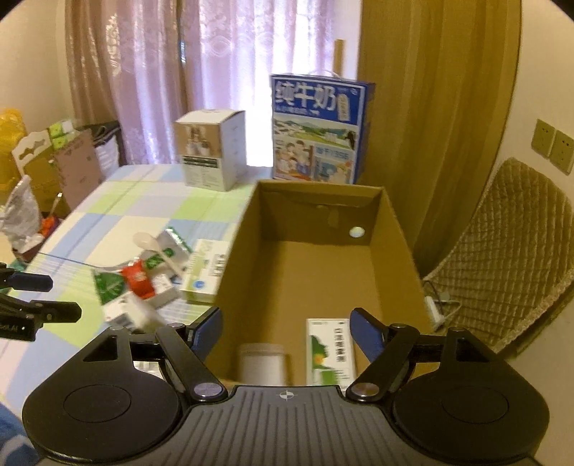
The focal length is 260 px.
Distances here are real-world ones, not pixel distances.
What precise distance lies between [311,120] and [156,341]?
1.792 feet

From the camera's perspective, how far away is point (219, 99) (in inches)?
51.27

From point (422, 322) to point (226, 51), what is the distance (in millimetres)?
1512

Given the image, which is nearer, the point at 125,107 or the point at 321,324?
the point at 321,324

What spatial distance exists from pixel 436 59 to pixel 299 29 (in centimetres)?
87.0

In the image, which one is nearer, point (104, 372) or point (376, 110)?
point (104, 372)

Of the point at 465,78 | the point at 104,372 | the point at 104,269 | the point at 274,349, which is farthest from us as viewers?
the point at 465,78

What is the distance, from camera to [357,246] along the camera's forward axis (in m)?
0.48

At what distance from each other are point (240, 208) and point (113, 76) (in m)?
1.49

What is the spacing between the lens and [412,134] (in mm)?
617

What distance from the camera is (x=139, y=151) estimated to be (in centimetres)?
148.3

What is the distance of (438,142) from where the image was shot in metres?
0.62

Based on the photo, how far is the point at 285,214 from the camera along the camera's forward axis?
453mm

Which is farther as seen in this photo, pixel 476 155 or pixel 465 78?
pixel 476 155

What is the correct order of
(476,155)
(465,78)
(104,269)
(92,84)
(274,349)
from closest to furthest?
(274,349)
(104,269)
(465,78)
(476,155)
(92,84)

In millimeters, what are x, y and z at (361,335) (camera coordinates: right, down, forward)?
(33, 39, 112)

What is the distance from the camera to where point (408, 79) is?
522 mm

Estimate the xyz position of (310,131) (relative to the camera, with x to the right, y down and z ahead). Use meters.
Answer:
(0.053, -0.251, 0.541)

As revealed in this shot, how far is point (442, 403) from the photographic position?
47 millimetres

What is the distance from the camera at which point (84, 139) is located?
1037mm

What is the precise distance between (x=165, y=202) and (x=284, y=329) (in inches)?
16.98

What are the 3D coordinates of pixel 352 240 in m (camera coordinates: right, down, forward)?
(0.119, -0.014, 0.480)

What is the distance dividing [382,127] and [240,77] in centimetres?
98.4
